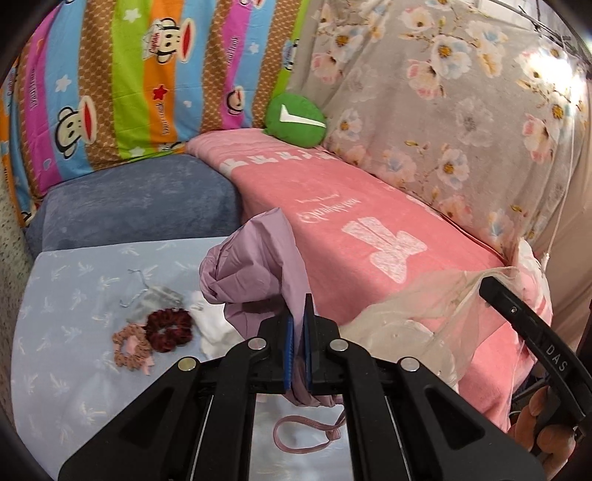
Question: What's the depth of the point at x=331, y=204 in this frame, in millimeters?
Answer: 702 millimeters

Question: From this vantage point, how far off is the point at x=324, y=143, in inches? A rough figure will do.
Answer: 48 inches

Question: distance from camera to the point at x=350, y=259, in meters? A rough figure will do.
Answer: 0.52 meters

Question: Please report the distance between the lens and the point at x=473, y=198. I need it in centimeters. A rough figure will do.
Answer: 77 centimeters

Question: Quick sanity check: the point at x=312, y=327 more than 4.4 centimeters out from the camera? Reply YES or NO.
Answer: YES

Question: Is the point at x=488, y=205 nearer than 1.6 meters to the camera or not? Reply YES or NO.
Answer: YES

